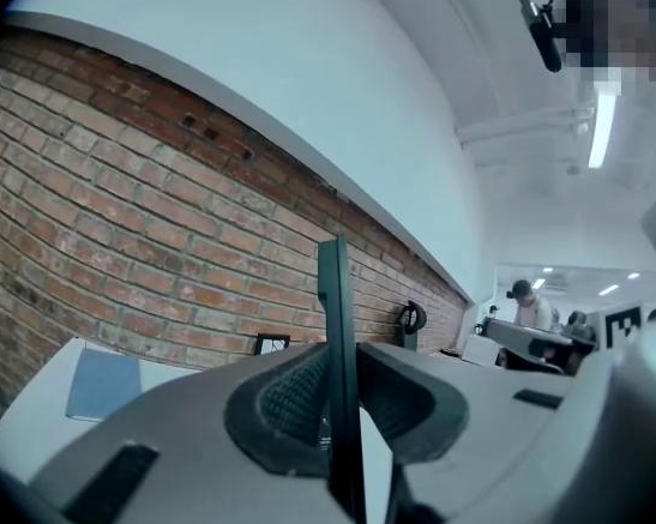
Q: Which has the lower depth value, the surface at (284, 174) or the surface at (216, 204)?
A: surface at (216, 204)
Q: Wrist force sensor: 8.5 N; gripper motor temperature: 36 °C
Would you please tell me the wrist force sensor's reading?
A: 8.5 N
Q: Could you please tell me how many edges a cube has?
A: A cube has twelve edges.
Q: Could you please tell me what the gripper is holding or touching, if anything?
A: The gripper's dark, textured fingers appear to be on either side of a thin, dark upright panel.
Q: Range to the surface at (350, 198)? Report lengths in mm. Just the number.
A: 631
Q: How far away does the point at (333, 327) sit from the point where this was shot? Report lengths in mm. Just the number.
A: 109
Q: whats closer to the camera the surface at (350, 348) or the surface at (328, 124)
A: surface at (350, 348)
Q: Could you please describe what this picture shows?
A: This is a wide-angle, tilted view of an office-like room with a brick wall, pale desks, a dark upright panel in the foreground, and a person wearing a dark cap in the background.
